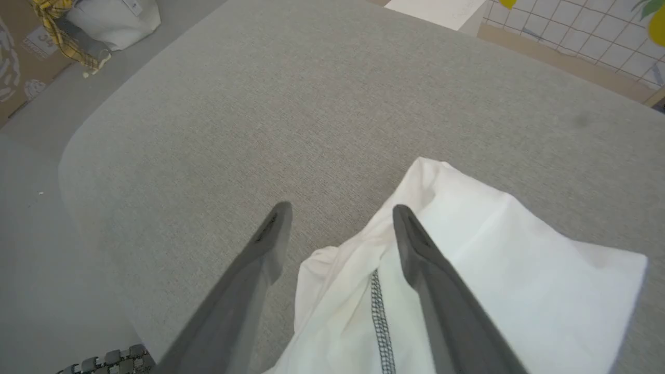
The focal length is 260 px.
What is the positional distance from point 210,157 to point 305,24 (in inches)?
9.17

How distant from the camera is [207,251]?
0.788 feet

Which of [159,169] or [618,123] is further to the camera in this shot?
[159,169]

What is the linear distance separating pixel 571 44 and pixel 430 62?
60.0 centimetres

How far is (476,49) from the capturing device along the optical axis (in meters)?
0.285

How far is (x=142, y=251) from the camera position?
26.3 cm

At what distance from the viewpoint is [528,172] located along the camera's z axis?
0.693 ft

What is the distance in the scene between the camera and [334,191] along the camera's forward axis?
0.761 ft

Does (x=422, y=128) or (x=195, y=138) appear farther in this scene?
(x=195, y=138)

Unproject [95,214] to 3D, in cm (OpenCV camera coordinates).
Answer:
(-28.9, 3.4, 30.1)

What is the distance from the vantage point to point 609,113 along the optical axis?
0.228m

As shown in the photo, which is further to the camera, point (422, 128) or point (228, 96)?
point (228, 96)

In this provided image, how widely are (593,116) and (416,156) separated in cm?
16.7

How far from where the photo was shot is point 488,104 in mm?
246

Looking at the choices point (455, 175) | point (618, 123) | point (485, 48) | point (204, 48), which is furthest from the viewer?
point (204, 48)

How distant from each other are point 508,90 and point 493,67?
35 millimetres

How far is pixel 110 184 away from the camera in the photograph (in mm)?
311

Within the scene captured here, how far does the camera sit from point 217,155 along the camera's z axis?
0.918 ft

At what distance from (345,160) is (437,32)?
208 millimetres

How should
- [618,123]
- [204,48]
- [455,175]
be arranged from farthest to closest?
[204,48], [618,123], [455,175]

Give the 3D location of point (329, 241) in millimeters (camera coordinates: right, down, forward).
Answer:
(-4, 46, 215)

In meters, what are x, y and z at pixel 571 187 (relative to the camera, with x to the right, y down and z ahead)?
(0.190, 0.001, 0.202)

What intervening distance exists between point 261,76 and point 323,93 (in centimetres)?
9.6
